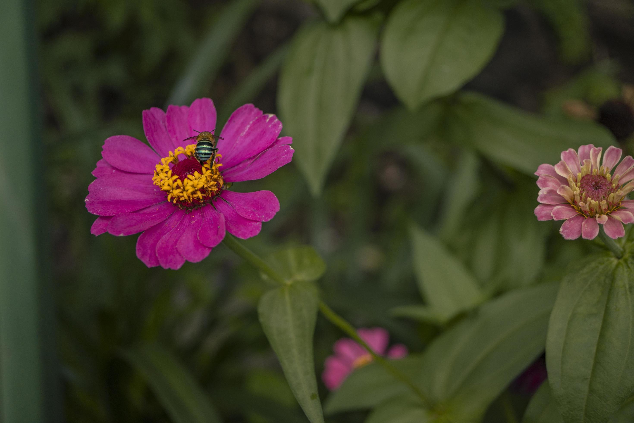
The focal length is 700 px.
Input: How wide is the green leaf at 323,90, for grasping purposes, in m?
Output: Somewhere near 0.033 m.
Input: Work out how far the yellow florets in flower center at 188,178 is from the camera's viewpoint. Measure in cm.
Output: 19.8 cm or so.
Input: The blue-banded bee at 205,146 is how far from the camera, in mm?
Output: 200 mm or so.
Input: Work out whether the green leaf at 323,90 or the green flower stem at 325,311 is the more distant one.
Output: The more distant is the green leaf.
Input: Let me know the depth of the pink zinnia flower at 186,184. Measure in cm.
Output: The camera is 19.7 cm from the pink zinnia flower at 186,184.
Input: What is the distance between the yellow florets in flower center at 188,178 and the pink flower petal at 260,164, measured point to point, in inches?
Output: Roughly 0.8 in in a straight line.
